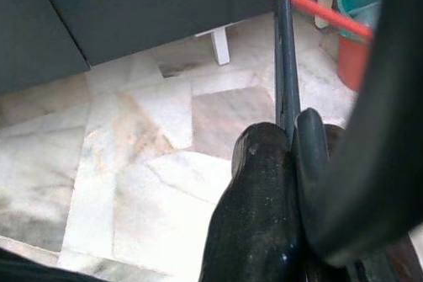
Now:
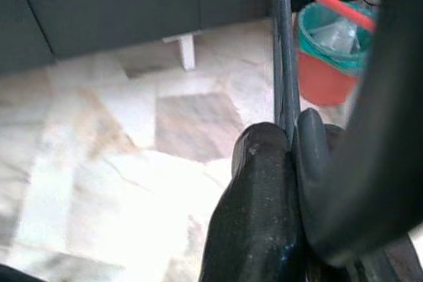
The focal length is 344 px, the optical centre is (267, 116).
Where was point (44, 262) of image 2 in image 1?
[91, 268]
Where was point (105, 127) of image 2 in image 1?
[143, 130]
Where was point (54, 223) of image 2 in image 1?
[98, 229]
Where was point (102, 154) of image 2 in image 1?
[141, 157]
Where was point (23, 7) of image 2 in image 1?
[51, 15]
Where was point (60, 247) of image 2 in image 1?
[106, 253]
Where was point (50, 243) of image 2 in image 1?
[96, 249]
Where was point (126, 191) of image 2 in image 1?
[166, 195]
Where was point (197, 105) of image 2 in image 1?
[233, 102]
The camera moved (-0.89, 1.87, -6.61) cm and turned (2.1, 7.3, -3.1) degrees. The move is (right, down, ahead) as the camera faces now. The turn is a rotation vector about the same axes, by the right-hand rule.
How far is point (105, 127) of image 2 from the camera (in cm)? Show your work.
In image 1: (143, 130)
Lens distortion: small
Without the rotation = (143, 130) rotated by (-2.1, -7.3, 3.1) degrees = (90, 135)
Disparity in x = 90 - 105 = -15 px
Pixels from centre = 90 - 267 = -177 px
Depth = (focal length · move right - pixels from centre · move ahead) / disparity = (344 · (-0.89) - (-177) · (-6.61)) / (-15) = (-306.16 - 1169.97) / (-15) = -1476.13 / (-15) = 98.4 cm
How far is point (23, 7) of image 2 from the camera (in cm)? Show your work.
In image 1: (51, 15)
Lens distortion: small
Without the rotation = (51, 15) rotated by (-2.1, -7.3, 3.1) degrees = (-7, 6)
Disparity in x = -7 - 23 = -30 px
Pixels from centre = -7 - 267 = -274 px
Depth = (focal length · move right - pixels from centre · move ahead) / disparity = (344 · (-0.89) - (-274) · (-6.61)) / (-30) = (-306.16 - 1811.14) / (-30) = -2117.3 / (-30) = 70.6 cm
